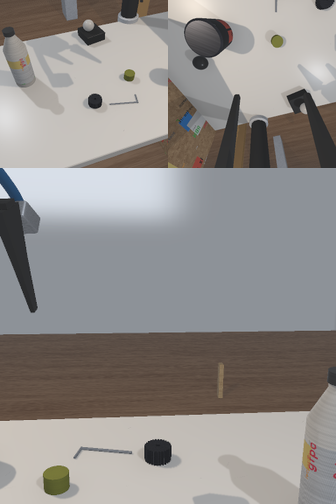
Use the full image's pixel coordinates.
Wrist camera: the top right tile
The distance of the can @ [208, 36] from the cylinder @ [277, 41] is about 17.8 cm.
The distance of the box @ [296, 100] from the ball @ [200, 62] is about 35.2 cm.
The distance of the point at [252, 81] from the point at [320, 36] is about 26.3 cm.
The distance of the point at [294, 147] from the point at [297, 23] is about 266.6 cm.
The distance of the point at [252, 3] from the point at [295, 142] is about 255.8 cm.
The box @ [296, 100] sits 38.3 cm from the camera.
Measured from the camera, the cylinder @ [277, 41] is 28.7 cm away.
